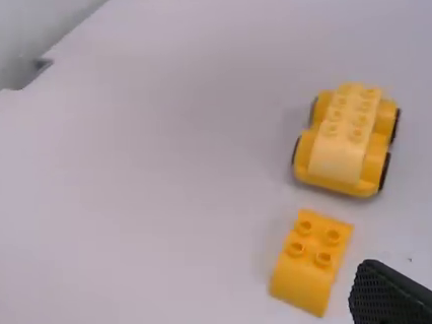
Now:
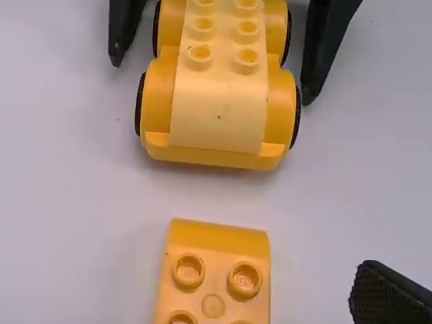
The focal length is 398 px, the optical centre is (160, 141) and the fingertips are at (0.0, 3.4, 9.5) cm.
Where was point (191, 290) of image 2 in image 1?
[304, 236]
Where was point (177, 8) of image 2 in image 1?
[326, 103]
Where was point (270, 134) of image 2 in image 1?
[364, 176]
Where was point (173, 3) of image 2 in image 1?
[325, 100]
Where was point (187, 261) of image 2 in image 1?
[305, 224]
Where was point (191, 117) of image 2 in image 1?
[320, 161]
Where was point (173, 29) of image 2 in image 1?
[321, 114]
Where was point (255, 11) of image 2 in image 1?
[370, 110]
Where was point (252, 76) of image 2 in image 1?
[358, 144]
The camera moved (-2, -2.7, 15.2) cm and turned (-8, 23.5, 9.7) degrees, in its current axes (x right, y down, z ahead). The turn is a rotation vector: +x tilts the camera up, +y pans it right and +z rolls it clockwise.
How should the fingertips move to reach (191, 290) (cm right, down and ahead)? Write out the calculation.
Match in image 1: (304, 236)
Lens distortion: small
Corrected for the turn = (304, 236) rotated by (8, -23.5, -9.7) degrees = (142, 164)
Parallax in y = 164 − 290 = -126 px
Pixels from centre = 164 − 141 = 23 px
Depth = (focal length × move down − pixels from centre × move ahead) ÷ parallax = (398 × (-2.7) − 23 × 15.2) ÷ (-126) = (-1074.6 − 349.6) ÷ (-126) = -1424.2 ÷ (-126) = 11.3 cm
Right of the camera = (x − centre x) × depth ÷ focal length = (191 − 160) × 11.3 ÷ 398 = 0.9 cm
Down from the camera = (y − centre y) × depth ÷ focal length = (290 − 141) × 11.3 ÷ 398 = 4.2 cm
Offset = (right, down, depth) − fingertips = (0.9, 4.2, 11.3) − (0.0, 3.4, 9.5) = (0.9, 0.8, 1.8) cm
Between the fingers? maybe
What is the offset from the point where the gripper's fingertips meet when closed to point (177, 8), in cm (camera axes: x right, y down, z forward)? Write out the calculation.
Match in image 1: (326, 103)
Lens distortion: small
Corrected for the turn = (326, 103) rotated by (8, -23.5, -9.7) degrees = (144, 37)
Parallax in x = 144 − 177 = -33 px
Pixels from centre = 144 − 160 = -16 px
Depth = (focal length × move right − pixels from centre × move ahead) ÷ parallax = (398 × (-2) − (-16) × 15.2) ÷ (-33) = (-796 − (-243.2)) ÷ (-33) = -552.8 ÷ (-33) = 16.8 cm
Right of the camera = (x − centre x) × depth ÷ focal length = (177 − 160) × 16.8 ÷ 398 = 0.7 cm
Down from the camera = (y − centre y) × depth ÷ focal length = (8 − 141) × 16.8 ÷ 398 = -5.6 cm
Offset = (right, down, depth) − fingertips = (0.7, -5.6, 16.8) − (0.0, 3.4, 9.5) = (0.7, -9.0, 7.3) cm
Between the fingers? no
